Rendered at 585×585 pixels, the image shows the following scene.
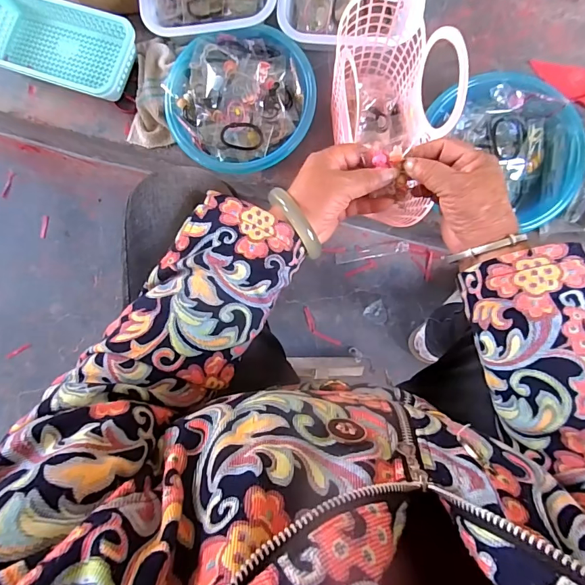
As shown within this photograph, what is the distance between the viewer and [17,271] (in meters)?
0.853

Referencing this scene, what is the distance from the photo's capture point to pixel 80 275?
856 millimetres

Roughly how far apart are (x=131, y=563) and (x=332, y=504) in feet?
0.288

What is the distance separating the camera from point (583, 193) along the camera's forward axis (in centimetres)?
59.0

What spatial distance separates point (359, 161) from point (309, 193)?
69 mm

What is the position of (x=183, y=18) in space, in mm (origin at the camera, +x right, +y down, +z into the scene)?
(-166, -416, 584)

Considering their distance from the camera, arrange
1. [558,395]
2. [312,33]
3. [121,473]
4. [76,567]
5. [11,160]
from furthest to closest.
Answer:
[11,160]
[312,33]
[558,395]
[121,473]
[76,567]

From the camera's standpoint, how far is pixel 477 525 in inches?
6.73

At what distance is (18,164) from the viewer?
0.843 metres

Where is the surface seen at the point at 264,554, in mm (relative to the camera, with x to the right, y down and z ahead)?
(-11, 97, 153)

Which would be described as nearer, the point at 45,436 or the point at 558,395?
the point at 45,436

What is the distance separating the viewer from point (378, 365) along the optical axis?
0.839 meters

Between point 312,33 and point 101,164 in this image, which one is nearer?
point 312,33

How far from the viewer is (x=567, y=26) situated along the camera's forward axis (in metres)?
0.657

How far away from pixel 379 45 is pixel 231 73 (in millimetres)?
219

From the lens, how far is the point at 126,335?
308 millimetres

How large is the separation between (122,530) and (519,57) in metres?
0.804

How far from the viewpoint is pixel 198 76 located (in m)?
0.581

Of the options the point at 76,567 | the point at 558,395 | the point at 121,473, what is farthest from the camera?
the point at 558,395

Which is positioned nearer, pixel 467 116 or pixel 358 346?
pixel 467 116

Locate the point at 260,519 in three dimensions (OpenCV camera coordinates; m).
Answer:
(-0.016, 0.105, 0.191)

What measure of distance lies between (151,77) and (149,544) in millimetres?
651

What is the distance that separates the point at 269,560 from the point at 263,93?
0.591 meters
